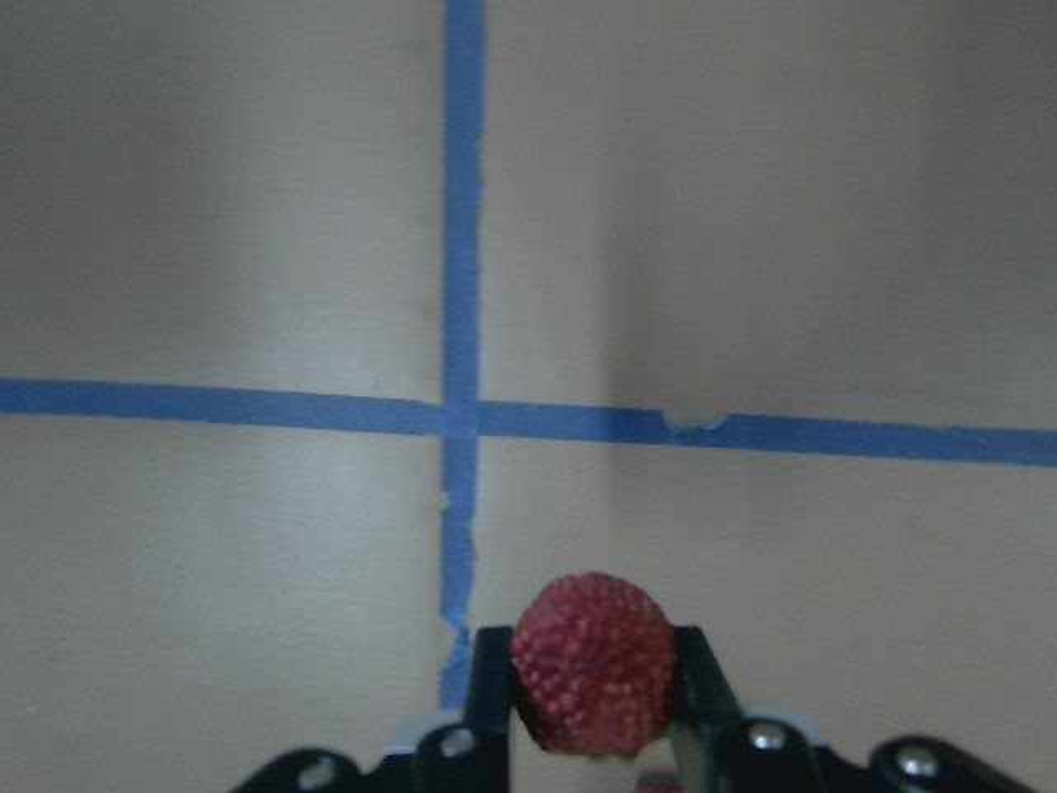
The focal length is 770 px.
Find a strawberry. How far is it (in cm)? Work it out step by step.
Pixel: (592, 648)
Edges: (592, 574), (592, 755)
Size in pixels = 755 - 574 = 181 px
Physical size: about 3.0 cm
Depth = focal length * physical size / size in pixels = 770 * 3.0 / 181 = 12.8 cm
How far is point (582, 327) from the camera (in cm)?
19.6
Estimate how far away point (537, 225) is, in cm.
18.9
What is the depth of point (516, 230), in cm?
19.0
